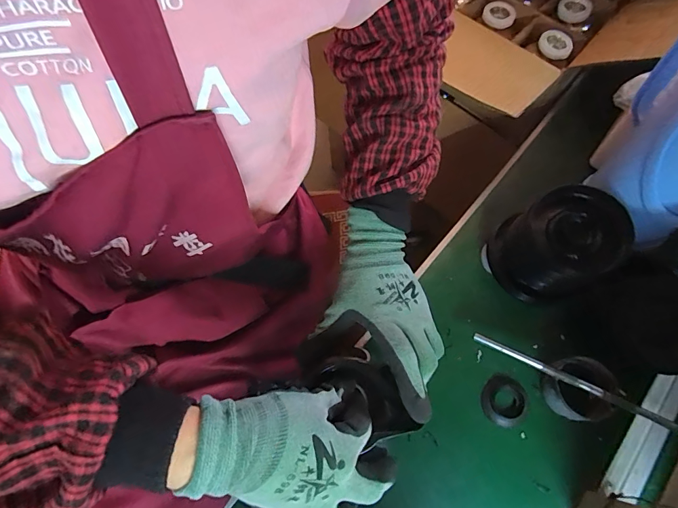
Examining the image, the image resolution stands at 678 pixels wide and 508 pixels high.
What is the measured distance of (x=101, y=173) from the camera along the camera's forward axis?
8.34 inches

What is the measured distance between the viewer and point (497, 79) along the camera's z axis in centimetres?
55.1

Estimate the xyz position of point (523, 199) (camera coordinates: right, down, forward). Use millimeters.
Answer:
(335, -98, 687)

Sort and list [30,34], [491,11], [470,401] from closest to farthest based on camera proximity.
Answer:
1. [30,34]
2. [470,401]
3. [491,11]

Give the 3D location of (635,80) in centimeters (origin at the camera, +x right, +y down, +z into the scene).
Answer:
(37.9, -22.2, 47.3)

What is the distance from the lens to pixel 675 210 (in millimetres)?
424

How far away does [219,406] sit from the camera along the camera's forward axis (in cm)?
24.7

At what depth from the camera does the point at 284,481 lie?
255 mm

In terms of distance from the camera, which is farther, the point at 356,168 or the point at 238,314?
the point at 238,314

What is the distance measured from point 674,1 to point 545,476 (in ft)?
2.243

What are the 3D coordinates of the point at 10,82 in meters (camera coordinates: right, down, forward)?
(-0.138, -0.073, 0.179)

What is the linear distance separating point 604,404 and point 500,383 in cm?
11.9

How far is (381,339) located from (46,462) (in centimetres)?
22.7

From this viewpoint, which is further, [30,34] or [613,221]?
[613,221]

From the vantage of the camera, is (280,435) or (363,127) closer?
(280,435)

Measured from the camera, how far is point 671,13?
0.535m

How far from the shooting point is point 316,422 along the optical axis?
0.272 meters

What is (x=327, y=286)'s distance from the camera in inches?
21.28

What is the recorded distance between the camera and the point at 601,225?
0.465m

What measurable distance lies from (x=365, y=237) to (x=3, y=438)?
27.7 cm

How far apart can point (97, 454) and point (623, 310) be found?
0.534 m

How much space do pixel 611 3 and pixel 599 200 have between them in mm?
406

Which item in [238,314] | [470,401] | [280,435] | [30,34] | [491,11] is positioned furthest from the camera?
[491,11]
